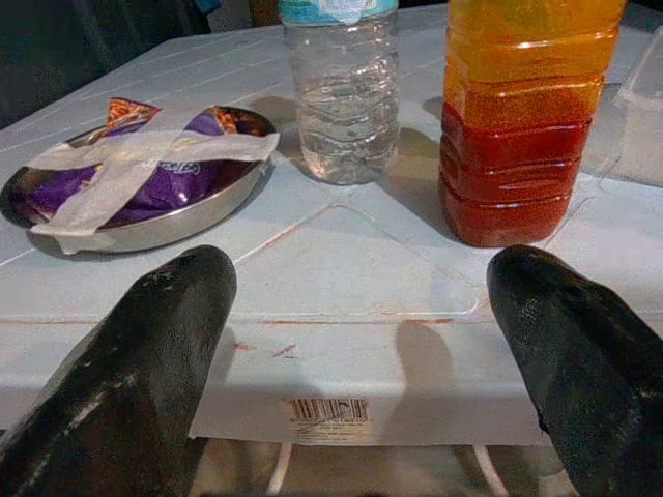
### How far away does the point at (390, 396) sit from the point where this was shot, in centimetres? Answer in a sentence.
The point at (390, 396) lies at roughly 14.5 centimetres from the camera.

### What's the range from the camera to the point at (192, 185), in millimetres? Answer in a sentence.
From the lens, the point at (192, 185) is about 232 millimetres away.

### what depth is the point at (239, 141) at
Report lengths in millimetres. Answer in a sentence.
The estimated depth of the point at (239, 141) from the camera is 253 millimetres.

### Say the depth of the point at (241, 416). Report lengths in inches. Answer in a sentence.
From the lens, the point at (241, 416) is about 6.3 inches away.

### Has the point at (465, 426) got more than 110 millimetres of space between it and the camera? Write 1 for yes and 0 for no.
1

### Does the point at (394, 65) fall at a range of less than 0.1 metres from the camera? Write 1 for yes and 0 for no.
0

